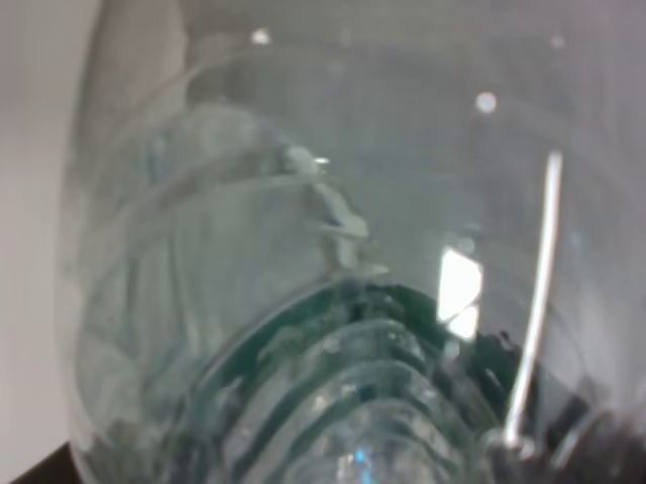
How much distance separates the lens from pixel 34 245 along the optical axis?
0.21m

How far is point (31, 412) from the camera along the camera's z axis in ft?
0.71

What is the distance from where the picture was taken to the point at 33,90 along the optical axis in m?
0.22

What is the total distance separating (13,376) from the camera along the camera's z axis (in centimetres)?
21.0

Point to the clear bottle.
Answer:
[333,304]

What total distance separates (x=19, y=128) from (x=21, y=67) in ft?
0.07

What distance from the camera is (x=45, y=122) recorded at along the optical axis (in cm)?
22.2

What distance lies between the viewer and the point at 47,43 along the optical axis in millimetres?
219

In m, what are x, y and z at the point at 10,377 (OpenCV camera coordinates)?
(-0.106, 0.046, 0.209)

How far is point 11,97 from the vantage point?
8.30 inches

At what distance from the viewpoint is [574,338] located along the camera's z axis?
0.720ft

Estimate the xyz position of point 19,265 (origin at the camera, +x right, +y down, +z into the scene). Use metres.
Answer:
(-0.104, 0.008, 0.211)
